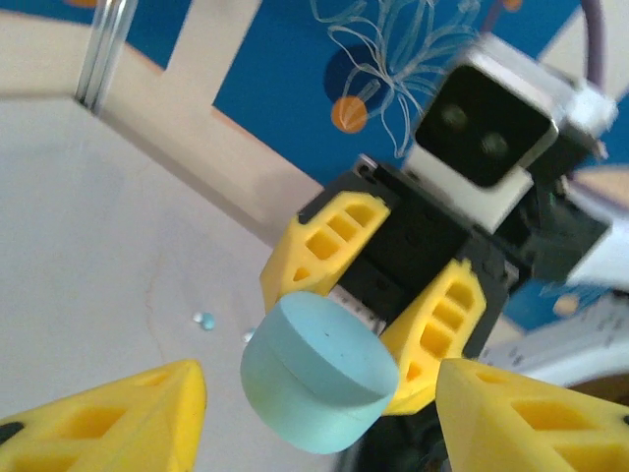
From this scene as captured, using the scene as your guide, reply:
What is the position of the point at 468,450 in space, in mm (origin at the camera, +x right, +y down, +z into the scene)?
(31, 44, 78)

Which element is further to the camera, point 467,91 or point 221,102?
point 221,102

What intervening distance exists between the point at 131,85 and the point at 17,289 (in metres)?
0.516

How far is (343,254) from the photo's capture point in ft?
0.463

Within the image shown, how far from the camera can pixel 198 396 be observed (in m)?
0.087

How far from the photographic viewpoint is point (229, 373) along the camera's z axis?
0.454 metres

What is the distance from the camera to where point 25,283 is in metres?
0.399

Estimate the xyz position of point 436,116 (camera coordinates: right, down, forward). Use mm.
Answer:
(47, -45, 147)

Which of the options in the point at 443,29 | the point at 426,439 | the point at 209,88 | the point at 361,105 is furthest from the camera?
the point at 209,88

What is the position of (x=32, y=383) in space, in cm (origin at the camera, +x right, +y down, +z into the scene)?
(-24.7, 13.1, 33.4)

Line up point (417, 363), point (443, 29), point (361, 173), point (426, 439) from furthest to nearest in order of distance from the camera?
point (443, 29)
point (426, 439)
point (361, 173)
point (417, 363)

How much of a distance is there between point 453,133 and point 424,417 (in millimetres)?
350

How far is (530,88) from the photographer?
0.127m

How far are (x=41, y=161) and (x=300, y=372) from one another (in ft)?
2.031

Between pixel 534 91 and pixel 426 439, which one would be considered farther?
pixel 426 439

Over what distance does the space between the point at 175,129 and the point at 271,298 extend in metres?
0.724

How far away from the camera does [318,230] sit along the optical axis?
0.143 m

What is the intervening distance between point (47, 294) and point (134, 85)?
1.675 feet

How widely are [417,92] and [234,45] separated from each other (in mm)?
331

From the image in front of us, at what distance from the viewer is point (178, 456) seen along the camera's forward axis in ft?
0.252

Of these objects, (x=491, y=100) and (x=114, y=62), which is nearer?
(x=491, y=100)

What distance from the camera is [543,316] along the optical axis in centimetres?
69.1

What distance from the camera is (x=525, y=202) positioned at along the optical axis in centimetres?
23.9
